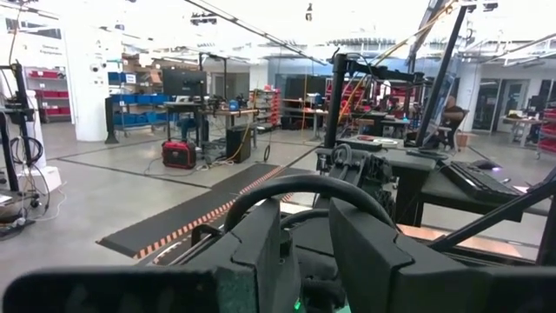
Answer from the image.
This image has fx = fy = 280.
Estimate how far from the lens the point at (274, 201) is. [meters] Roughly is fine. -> 0.10
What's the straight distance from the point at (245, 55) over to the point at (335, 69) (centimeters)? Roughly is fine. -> 509
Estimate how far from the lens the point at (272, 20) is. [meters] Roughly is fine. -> 5.53
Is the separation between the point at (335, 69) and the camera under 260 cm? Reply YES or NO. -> YES.
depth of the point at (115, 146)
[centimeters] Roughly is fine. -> 552
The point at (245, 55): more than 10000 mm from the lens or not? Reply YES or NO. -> NO.
